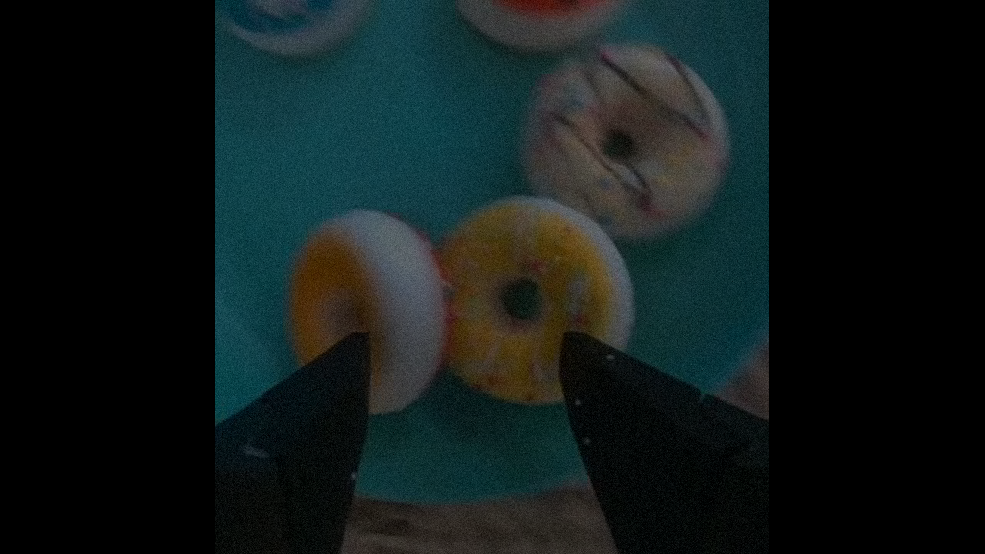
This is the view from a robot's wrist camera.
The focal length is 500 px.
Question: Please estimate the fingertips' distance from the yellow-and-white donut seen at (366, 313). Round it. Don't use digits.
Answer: Three centimetres

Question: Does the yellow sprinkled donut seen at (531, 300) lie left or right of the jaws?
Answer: Right

